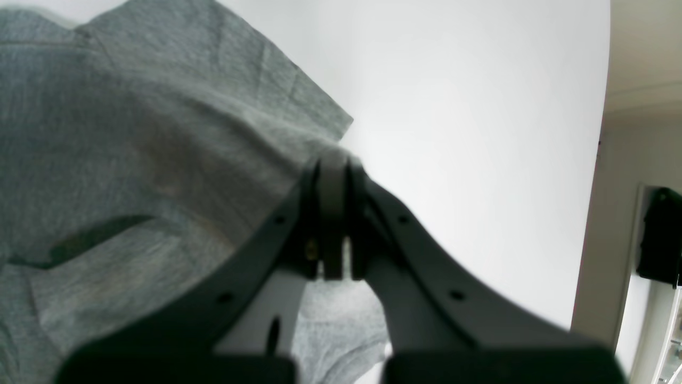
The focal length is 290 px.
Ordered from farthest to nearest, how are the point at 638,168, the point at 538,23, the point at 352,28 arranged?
the point at 638,168 → the point at 538,23 → the point at 352,28

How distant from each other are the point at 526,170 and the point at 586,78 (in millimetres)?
182

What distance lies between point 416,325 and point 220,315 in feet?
0.140

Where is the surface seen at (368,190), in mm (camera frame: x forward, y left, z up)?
(100, -9, 1)

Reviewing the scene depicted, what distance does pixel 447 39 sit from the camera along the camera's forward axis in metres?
0.300

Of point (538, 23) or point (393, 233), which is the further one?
point (538, 23)

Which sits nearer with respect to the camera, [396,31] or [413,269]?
[413,269]

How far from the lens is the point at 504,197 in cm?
34.9

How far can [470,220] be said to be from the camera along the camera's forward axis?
32.9 cm

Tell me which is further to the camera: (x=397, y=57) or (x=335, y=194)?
(x=397, y=57)

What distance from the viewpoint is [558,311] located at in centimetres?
40.8

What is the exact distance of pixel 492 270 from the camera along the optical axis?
34.8 centimetres

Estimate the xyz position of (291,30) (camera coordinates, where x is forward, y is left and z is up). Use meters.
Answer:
(0.234, 0.041, 0.130)

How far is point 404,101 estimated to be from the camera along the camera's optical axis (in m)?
0.284

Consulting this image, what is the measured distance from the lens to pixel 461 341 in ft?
0.165

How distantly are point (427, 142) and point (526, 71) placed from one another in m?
0.178

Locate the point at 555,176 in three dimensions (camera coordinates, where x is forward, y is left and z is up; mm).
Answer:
(389, -285, 21)

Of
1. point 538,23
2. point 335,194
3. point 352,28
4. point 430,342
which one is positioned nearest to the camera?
point 430,342

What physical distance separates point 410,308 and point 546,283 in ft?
1.400

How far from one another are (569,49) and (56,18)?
20.83 inches

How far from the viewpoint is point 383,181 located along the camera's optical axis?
0.279m

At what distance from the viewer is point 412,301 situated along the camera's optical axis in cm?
6.8
